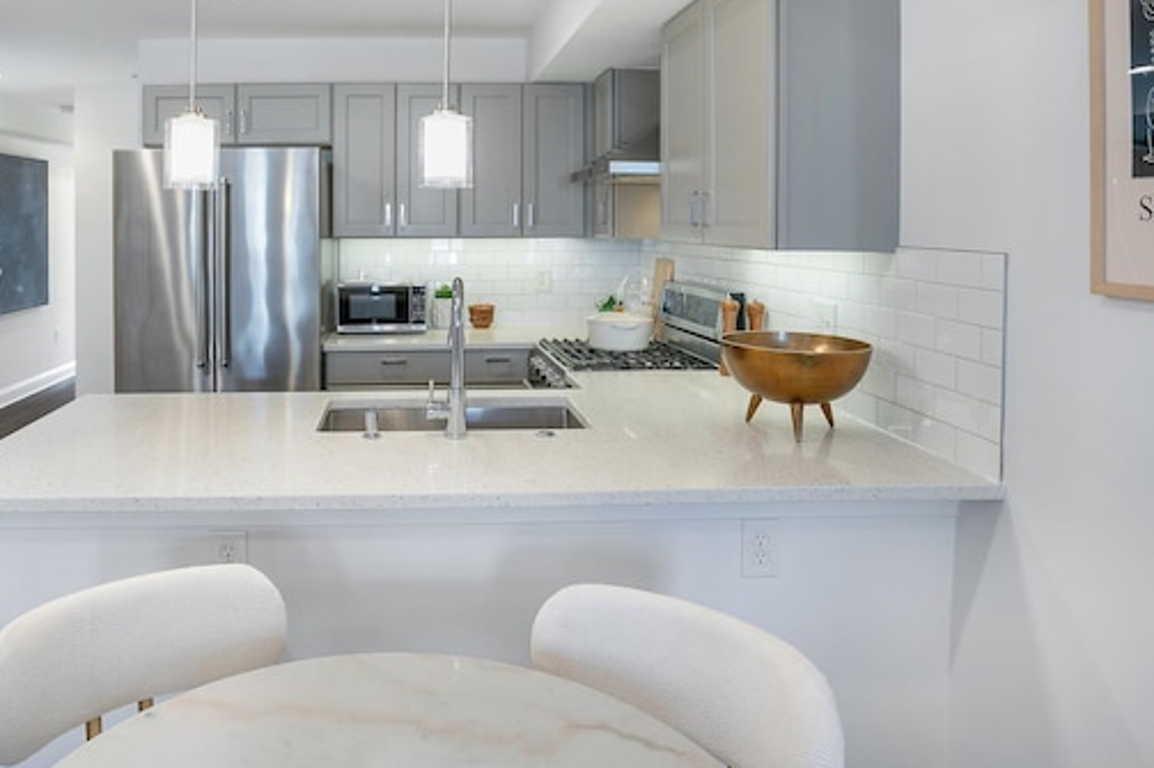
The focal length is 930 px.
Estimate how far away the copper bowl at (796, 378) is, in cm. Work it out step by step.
Endpoints: (721, 362), (870, 362)
Physical size ≈ 34.7 cm
Size in pixels = 870 - 721 = 149 px
Distance from the camera = focal length × physical size / size in pixels = 930 × 34.7 / 149 = 216.6 cm
